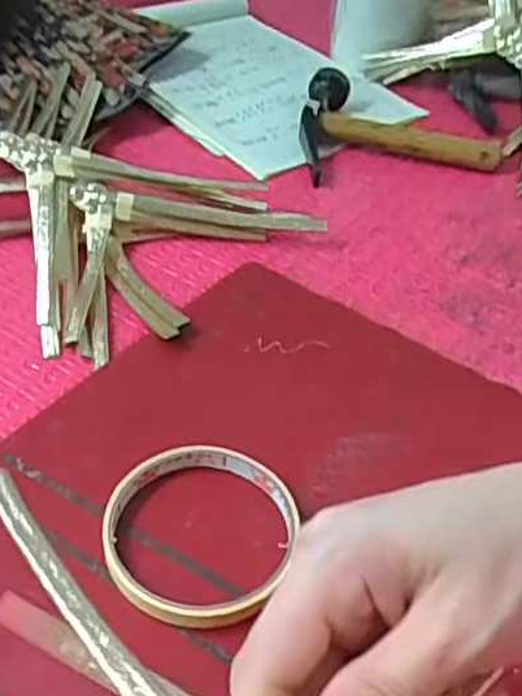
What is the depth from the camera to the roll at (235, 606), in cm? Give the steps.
Opposite edges: (101, 529), (299, 529)
True size parallel to the image plane ≈ 8.5 cm
Apparent size = 299 − 101 = 198 px
Focal length ≈ 790 px
Distance = focal length × true size ÷ apparent size = 790 × 8.5 ÷ 198 = 33.9 cm
